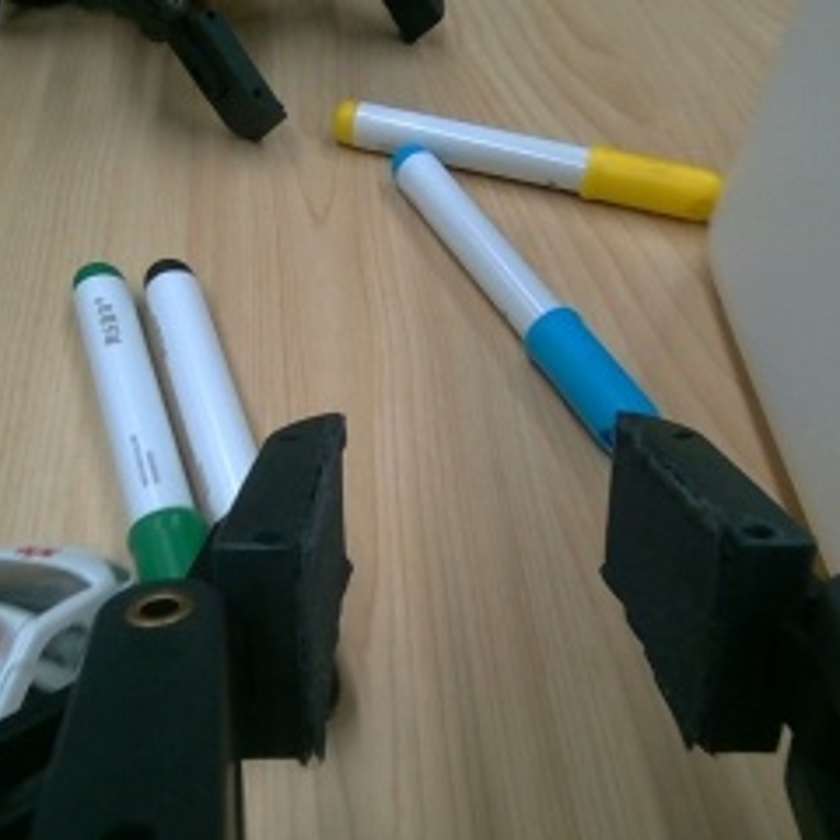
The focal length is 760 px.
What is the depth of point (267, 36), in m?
0.32
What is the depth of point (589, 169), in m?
0.25
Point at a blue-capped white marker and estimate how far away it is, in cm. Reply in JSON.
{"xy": [589, 376], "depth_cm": 19.3}
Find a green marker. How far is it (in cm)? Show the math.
Location: (166, 533)
Opposite edges: (106, 430), (166, 410)
Size in the image = sqrt((166 - 106)^2 + (430 - 410)^2) = 63 px
Actual size: about 1.4 cm
Depth = focal length * actual size / size in the image = 760 * 1.4 / 63 = 16.9 cm
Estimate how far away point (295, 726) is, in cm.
7.4
